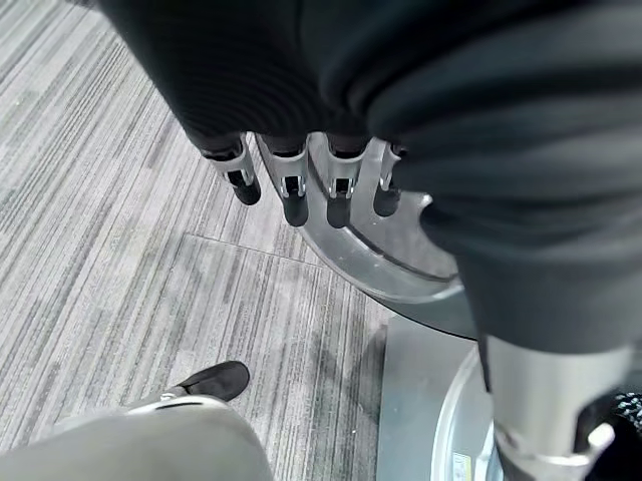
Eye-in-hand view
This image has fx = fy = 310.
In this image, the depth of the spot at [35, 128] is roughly 65.8 centimeters.
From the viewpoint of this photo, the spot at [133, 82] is 77.0 centimeters away.
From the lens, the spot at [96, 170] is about 66.1 centimeters away.
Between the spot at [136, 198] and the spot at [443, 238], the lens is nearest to the spot at [443, 238].
